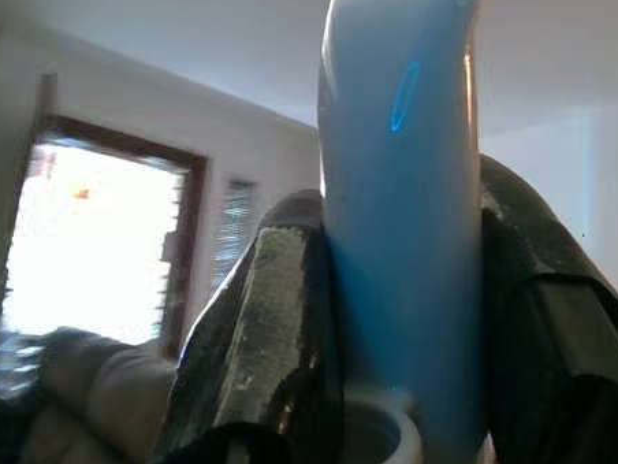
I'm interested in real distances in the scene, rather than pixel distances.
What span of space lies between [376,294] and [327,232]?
1.0 centimetres

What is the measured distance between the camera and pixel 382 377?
0.072m

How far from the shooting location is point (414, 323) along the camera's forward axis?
2.65 inches

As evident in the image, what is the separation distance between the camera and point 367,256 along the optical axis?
0.223ft

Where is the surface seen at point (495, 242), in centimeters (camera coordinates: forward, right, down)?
(6.7, 2.3, 0.1)

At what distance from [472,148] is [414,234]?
0.50 inches

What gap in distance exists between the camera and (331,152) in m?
0.072

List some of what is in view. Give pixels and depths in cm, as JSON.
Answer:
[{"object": "pale blue dustpan handle", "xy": [409, 160], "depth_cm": 6.4}]

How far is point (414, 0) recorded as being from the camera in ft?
0.212

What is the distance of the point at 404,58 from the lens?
0.064m

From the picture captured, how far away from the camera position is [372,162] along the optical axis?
6.6 cm

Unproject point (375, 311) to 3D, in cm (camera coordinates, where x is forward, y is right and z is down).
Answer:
(6.9, 0.8, 1.0)

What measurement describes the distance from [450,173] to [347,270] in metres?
0.017

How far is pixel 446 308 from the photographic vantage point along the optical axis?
2.60 inches
